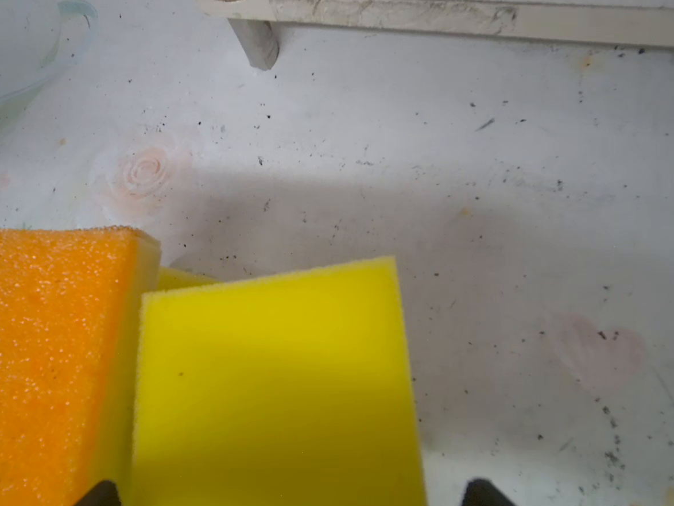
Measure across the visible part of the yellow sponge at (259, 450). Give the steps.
Real size: about 6.8 cm
Edge pixels: (131, 468), (415, 430)
Size in the image = sqrt((415 - 131)^2 + (468 - 430)^2) = 287 px
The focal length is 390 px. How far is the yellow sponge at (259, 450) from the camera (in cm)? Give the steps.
Distance from the camera = focal length * real size / size in the image = 390 * 6.8 / 287 = 9.2 cm
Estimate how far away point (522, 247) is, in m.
0.20
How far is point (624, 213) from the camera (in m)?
0.19
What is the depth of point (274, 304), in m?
0.10
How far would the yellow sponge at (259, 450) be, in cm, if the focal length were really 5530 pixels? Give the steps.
Distance from the camera = focal length * real size / size in the image = 5530 * 6.8 / 287 = 131.0 cm
